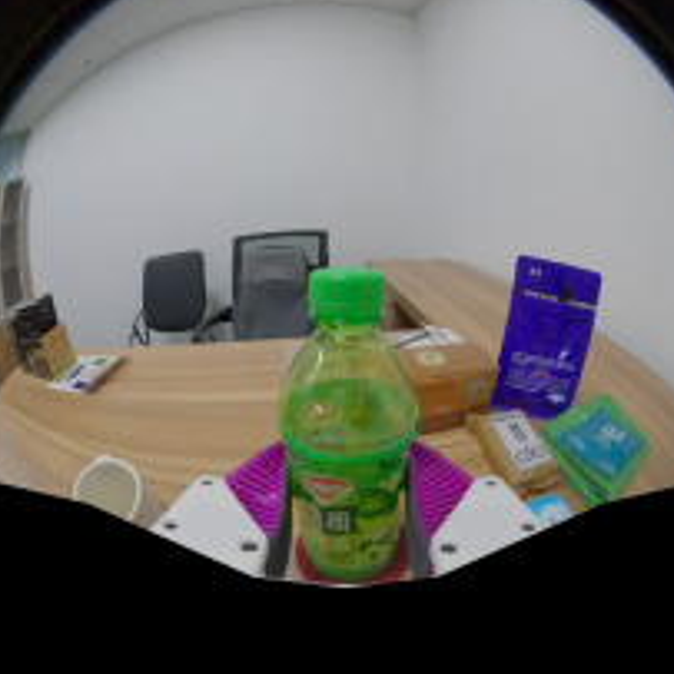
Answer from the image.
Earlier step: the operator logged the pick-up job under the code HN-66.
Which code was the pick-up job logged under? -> HN-66
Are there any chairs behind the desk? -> Yes, there are dark office chairs behind it.
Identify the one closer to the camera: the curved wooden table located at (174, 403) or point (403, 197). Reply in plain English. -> For the curved wooden table located at (174, 403) versus point (403, 197), closer to the camera is the curved wooden table located at (174, 403).
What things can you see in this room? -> There is a green drink bottle, a pale cup, a brown box, several packets and pouches, a wooden desk and some dark office chairs.
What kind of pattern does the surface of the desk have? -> It has a light brown wood-grain pattern.
